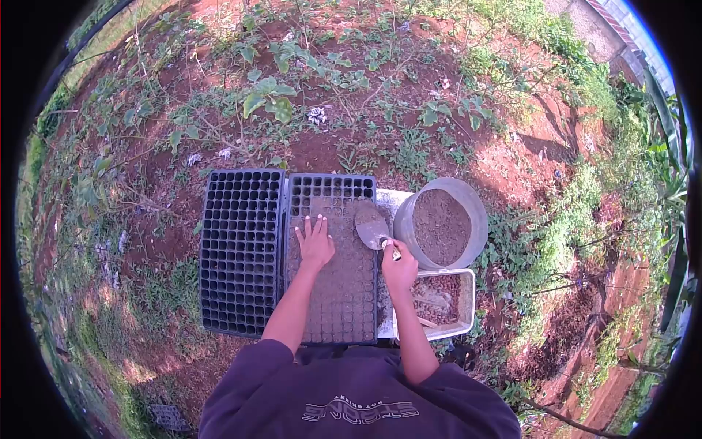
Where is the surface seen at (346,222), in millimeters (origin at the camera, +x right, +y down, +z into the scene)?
(-39, 3, 674)

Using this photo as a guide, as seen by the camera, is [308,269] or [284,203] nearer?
[308,269]

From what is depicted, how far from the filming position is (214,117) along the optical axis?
150.6cm

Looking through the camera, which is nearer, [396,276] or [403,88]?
[396,276]

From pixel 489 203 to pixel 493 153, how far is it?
54.4cm

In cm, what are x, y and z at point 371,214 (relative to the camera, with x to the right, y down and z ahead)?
(3.6, -1.9, 66.7)

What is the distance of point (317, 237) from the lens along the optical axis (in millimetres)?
585

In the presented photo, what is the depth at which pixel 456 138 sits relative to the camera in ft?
5.595

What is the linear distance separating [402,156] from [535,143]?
2.075m

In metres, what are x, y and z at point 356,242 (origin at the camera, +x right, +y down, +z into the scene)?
(-0.009, 0.064, 0.668)

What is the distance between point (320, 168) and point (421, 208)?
964mm

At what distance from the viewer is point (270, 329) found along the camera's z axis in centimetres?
36.0

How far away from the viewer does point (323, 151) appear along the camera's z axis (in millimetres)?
1451

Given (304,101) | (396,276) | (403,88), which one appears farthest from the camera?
(403,88)

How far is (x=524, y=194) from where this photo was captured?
1.760 meters

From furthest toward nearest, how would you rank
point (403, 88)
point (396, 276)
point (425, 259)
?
point (403, 88) → point (425, 259) → point (396, 276)

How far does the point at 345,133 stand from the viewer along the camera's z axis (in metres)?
1.529

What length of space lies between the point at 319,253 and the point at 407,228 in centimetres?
23.4

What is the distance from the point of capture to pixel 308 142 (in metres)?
1.499

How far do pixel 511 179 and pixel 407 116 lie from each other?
118.2 cm

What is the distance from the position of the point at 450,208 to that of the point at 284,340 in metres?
0.588

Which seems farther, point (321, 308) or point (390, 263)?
point (321, 308)

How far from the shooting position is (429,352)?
0.389 m
